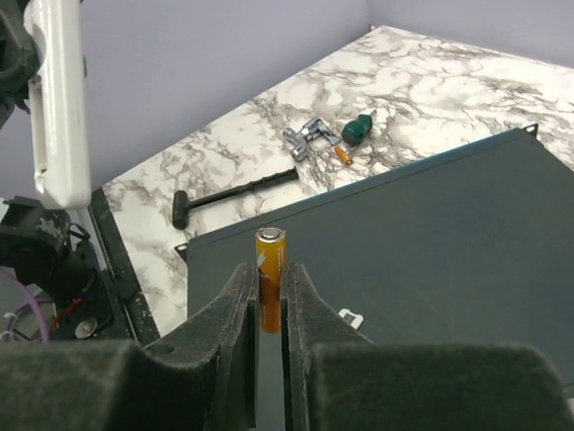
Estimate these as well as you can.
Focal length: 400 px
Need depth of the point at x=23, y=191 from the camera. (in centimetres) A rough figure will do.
Approximately 75 centimetres.

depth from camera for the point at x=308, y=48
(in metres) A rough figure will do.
That's 0.90 metres.

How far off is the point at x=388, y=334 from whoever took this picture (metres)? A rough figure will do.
That's 0.35 metres.

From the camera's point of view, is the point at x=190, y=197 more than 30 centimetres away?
Yes

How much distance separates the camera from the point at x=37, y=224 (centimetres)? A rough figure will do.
Somewhere near 48 centimetres.

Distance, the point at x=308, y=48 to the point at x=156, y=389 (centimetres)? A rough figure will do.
Somewhere around 95 centimetres.

